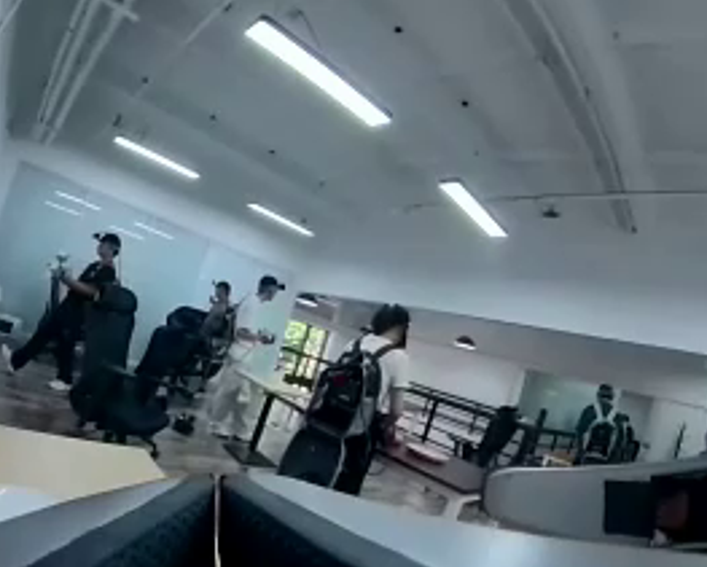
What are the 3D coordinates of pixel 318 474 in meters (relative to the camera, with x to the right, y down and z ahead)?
(-0.130, 0.929, 1.907)

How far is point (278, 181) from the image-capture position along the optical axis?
536.8cm

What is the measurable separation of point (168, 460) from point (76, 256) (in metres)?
2.82

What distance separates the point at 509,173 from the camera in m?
4.44

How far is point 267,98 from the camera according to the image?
4.03 meters

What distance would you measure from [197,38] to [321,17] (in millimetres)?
1212

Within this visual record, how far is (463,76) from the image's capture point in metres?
3.24

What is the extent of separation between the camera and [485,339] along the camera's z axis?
5.59 meters

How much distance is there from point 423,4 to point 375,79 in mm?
975

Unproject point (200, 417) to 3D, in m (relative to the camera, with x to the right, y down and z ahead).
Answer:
(-1.522, 1.433, 3.899)

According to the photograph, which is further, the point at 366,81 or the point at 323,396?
the point at 366,81

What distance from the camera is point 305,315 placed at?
554.4 cm

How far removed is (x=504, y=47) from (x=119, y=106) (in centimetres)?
407.2

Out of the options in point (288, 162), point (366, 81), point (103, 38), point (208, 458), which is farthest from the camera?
point (288, 162)

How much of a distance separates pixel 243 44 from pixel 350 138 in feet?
5.52

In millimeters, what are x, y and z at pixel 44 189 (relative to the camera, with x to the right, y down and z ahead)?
(-3401, -1110, 3592)

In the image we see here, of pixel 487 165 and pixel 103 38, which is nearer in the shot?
pixel 103 38

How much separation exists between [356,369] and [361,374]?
0.212 ft

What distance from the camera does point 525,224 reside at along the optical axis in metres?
5.36

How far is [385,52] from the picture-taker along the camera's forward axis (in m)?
3.15

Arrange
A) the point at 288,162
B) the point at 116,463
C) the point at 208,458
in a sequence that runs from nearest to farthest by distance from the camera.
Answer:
the point at 116,463
the point at 208,458
the point at 288,162

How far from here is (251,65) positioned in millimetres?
3520

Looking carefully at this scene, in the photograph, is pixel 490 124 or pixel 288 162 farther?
pixel 288 162
